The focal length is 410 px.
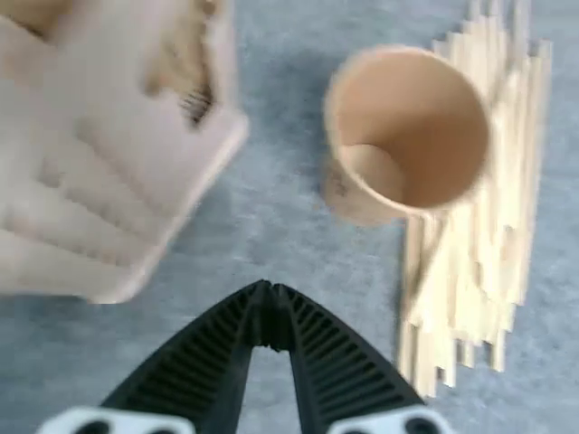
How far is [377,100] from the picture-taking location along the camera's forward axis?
0.687 ft

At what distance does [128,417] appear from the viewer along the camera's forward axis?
0.07m

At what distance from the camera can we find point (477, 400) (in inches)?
9.06

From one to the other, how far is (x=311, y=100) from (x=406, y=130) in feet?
0.24

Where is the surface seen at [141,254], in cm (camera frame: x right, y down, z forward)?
(-8.2, 1.9, 21.0)

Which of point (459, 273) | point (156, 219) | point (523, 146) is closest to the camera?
point (156, 219)

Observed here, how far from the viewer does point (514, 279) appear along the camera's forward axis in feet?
0.80

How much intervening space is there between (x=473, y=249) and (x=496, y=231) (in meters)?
0.02

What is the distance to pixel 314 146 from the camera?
10.20 inches

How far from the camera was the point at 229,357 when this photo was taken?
94 millimetres

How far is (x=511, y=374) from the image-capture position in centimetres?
23.5

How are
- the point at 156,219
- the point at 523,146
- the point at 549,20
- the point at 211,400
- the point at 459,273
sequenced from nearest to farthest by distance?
the point at 211,400 → the point at 156,219 → the point at 459,273 → the point at 523,146 → the point at 549,20

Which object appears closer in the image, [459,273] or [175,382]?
[175,382]

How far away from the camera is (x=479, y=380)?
23.3cm

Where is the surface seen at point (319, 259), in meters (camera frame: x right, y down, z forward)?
(0.011, 0.025, 0.241)

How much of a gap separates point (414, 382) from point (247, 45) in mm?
233

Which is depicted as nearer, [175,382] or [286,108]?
[175,382]

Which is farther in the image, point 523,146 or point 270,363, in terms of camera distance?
point 523,146

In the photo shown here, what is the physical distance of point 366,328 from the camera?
0.23 m

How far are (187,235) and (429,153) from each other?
142 mm

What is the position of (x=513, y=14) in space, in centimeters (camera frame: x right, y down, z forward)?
(15.9, -15.1, 30.5)

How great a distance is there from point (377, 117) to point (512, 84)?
12.5 cm

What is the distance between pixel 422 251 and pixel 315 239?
0.06 m
